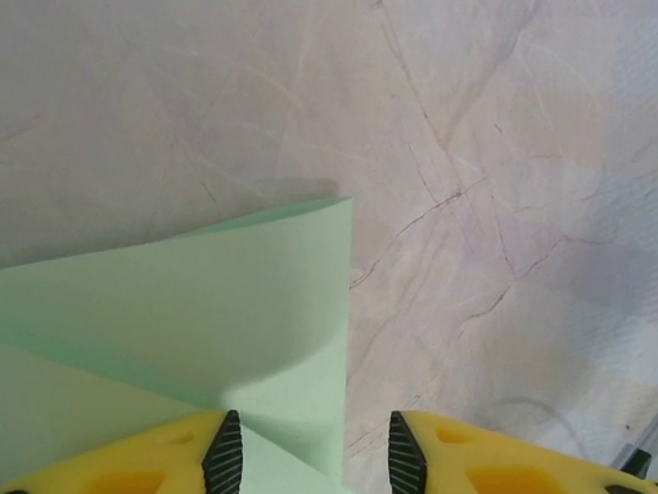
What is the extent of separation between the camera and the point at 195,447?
0.241 ft

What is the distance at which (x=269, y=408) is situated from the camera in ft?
0.360

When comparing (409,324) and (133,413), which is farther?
(409,324)

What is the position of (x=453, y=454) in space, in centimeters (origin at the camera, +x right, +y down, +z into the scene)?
(1.7, 2.9, 7.1)

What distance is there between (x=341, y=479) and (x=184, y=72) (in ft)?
0.367

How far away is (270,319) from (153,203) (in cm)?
3.6

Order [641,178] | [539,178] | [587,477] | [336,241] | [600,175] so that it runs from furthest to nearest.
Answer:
[641,178] > [600,175] > [539,178] > [336,241] > [587,477]

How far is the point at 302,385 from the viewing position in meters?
0.116

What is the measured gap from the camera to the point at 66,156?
6.9cm

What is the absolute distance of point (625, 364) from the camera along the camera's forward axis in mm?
333

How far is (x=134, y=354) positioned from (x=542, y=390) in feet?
0.679

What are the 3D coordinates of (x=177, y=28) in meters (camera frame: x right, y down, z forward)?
(-0.023, -0.033, 0.075)

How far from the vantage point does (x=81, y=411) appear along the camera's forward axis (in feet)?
0.260

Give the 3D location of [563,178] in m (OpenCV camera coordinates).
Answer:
(0.085, -0.025, 0.185)

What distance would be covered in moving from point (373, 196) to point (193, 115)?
4.9 cm

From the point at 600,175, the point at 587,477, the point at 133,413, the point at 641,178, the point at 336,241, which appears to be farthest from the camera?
the point at 641,178

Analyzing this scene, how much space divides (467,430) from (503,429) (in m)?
0.152

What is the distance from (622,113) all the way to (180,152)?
19.6 cm

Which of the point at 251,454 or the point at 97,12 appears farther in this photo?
the point at 251,454

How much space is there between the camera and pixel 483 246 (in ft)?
0.521

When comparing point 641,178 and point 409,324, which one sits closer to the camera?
point 409,324

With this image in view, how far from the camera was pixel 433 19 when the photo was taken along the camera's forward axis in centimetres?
11.3

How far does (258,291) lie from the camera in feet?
0.326
